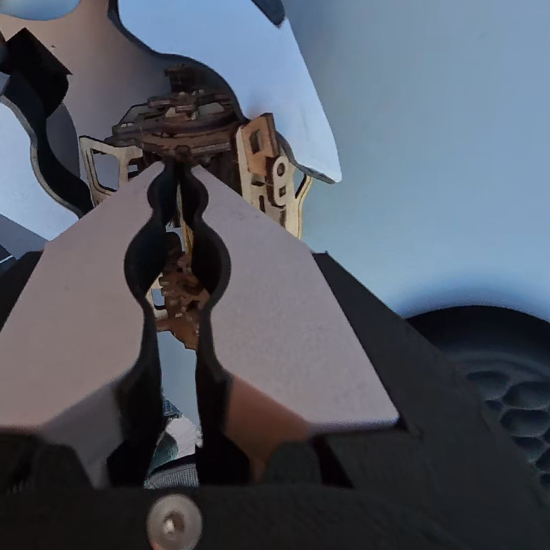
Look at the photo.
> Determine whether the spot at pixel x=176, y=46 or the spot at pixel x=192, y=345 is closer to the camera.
The spot at pixel x=176, y=46
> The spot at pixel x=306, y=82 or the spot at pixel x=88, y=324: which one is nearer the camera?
The spot at pixel x=88, y=324
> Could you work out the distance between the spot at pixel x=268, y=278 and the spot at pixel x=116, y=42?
Approximately 152 mm
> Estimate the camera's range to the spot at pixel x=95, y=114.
Approximately 201 mm
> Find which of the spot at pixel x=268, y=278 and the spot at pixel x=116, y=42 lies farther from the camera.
The spot at pixel x=116, y=42
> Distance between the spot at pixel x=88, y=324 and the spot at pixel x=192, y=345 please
Approximately 88 mm
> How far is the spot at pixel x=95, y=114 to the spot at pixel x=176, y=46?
Approximately 117 mm
